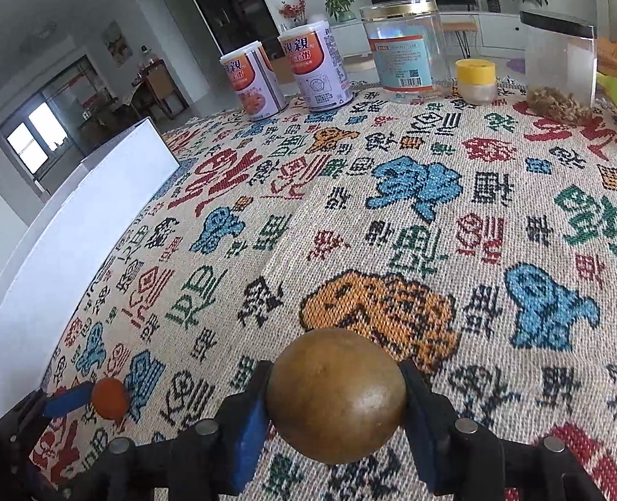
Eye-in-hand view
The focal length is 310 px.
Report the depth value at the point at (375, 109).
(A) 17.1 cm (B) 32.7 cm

B

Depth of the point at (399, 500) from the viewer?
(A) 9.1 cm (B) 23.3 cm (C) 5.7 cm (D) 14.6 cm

A

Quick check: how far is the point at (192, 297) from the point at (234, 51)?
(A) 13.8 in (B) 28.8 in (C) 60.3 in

A

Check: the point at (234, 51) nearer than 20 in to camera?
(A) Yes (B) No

A

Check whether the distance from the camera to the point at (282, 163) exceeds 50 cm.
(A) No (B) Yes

A

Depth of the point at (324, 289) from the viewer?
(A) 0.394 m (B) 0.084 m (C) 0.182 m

C

